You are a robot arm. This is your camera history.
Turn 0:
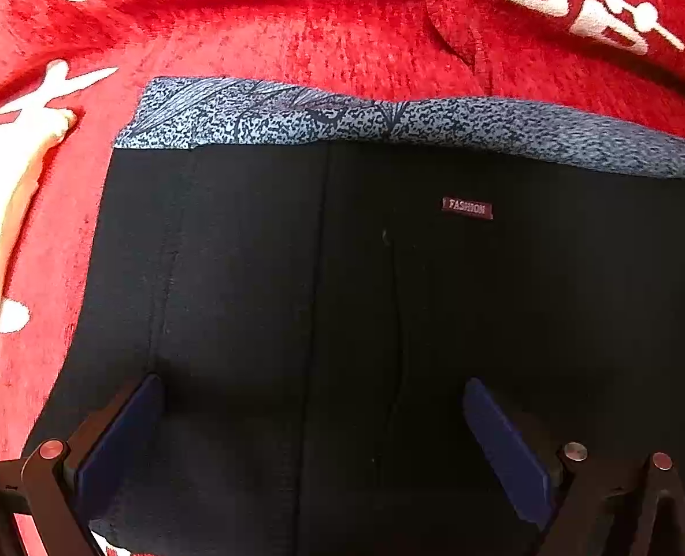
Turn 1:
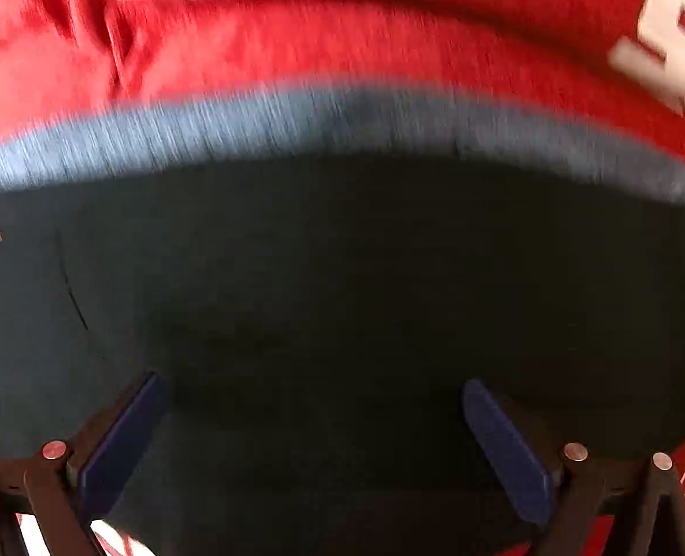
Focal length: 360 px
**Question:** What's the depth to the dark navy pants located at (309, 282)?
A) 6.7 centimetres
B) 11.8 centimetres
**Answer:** B

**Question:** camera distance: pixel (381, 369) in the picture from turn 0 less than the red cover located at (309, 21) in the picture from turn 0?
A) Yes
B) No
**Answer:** A

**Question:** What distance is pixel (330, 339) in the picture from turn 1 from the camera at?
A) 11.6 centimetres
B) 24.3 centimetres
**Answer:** A

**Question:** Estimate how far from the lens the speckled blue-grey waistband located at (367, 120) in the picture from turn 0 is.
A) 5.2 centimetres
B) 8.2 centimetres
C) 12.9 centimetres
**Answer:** C

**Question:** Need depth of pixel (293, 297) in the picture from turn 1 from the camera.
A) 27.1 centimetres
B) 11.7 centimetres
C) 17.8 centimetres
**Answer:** B

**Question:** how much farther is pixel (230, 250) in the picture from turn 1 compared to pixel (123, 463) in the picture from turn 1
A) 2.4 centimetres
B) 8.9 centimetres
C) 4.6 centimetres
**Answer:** C

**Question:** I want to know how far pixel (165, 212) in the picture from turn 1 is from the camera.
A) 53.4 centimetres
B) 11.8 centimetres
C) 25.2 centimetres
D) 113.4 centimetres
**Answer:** B

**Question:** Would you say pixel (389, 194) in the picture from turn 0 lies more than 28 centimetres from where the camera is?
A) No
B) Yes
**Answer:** A

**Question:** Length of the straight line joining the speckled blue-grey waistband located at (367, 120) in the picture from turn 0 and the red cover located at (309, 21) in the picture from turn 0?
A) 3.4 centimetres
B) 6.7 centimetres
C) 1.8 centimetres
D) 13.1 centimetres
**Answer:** D

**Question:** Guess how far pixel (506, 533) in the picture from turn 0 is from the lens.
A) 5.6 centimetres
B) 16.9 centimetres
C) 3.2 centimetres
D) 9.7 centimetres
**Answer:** D

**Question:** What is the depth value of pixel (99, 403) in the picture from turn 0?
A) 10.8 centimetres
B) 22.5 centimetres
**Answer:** A

